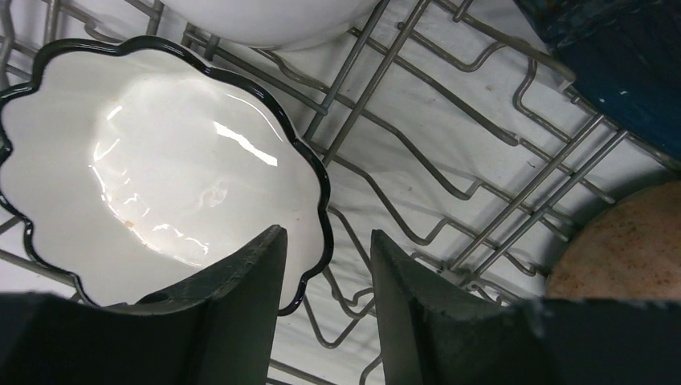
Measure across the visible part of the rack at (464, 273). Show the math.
True span ≈ 9.4 cm
Edges: (362, 179), (493, 28)
Apparent span = √((493 − 362)² + (179 − 28)²) = 200 px
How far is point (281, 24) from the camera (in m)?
0.118
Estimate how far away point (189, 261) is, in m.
0.202
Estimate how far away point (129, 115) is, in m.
0.164
